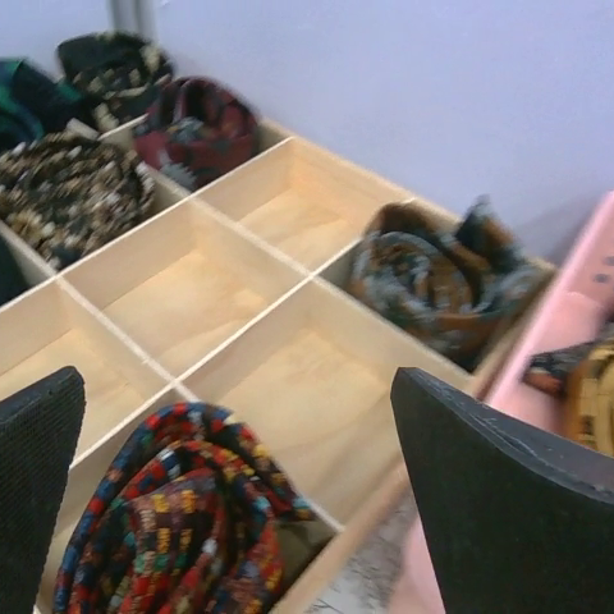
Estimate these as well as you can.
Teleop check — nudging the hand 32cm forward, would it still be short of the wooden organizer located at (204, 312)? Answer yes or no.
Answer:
No.
